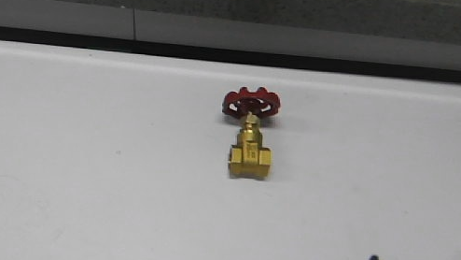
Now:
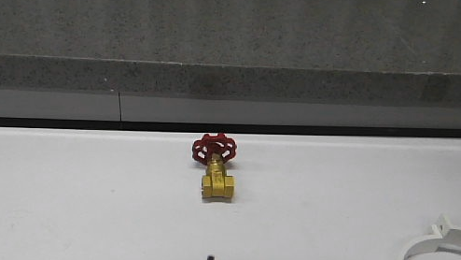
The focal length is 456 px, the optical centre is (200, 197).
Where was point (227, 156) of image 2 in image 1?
[266, 112]
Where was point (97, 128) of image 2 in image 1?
[105, 48]
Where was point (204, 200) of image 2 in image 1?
[231, 176]
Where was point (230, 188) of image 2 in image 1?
[265, 167]
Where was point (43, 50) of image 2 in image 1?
out of view
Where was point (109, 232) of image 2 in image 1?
[111, 216]
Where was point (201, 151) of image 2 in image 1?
[233, 103]
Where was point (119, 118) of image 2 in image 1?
[133, 36]
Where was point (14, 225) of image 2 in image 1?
out of view
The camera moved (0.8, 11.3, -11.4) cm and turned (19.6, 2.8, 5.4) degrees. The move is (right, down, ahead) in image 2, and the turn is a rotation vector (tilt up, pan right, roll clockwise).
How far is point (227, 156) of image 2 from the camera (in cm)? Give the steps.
Same point in image 1: (266, 112)
Lens distortion: small
With the camera's turn undone = (266, 112) rotated by (-19.6, -2.8, -5.4) degrees = (242, 265)
Shift in y = 265 − 156 = 109 px
Pixels from centre = 265 − 197 = 68 px
Depth = (focal length × move down − pixels from centre × move ahead) / shift = (456 × 11.3 − 68 × (-11.4)) / 109 = (5152.8 − (-775.2)) / 109 = 5928 / 109 = 54.4 cm
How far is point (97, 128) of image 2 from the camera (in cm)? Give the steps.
Same point in image 1: (105, 48)
Lens distortion: small
With the camera's turn undone = (105, 48) rotated by (-19.6, -2.8, -5.4) degrees = (80, 218)
Shift in y = 218 − 128 = 90 px
Pixels from centre = 218 − 197 = 21 px
Depth = (focal length × move down − pixels from centre × move ahead) / shift = (456 × 11.3 − 21 × (-11.4)) / 90 = (5152.8 − (-239.4)) / 90 = 5392.2 / 90 = 59.9 cm
